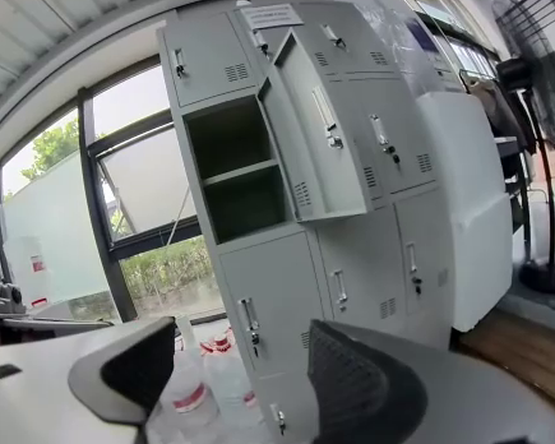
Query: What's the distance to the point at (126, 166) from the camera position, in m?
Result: About 1.155 m.
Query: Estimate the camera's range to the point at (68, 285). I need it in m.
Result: 1.014 m.
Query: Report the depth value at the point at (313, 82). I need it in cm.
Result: Approximately 35.3 cm.
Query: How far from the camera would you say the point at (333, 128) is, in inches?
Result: 14.1 in or so.
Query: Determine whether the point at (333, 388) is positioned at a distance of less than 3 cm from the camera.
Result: no
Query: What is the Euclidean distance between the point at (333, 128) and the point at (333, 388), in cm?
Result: About 39.3 cm.
